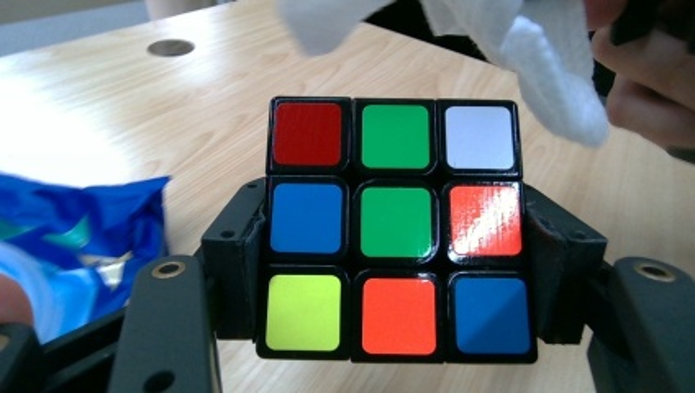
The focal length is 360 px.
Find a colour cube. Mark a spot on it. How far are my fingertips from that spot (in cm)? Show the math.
Where the fingertips would meet: at (379, 216), depth ≈ 11.2 cm
Colour cube: at (394, 277), depth ≈ 8.2 cm
Ahead = object depth − fingertip depth = 8.2 − 11.2 = -3.0 cm
Right of the fingertips ≈ 0.1 cm
Down from the fingertips ≈ 1.2 cm
Distance = √(ahead² + right² + down²) = √((-3.0)² + 0.1² + 1.2²) = 3.2 cm
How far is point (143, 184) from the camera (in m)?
0.19
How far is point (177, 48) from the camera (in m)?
0.40
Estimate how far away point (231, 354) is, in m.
0.17
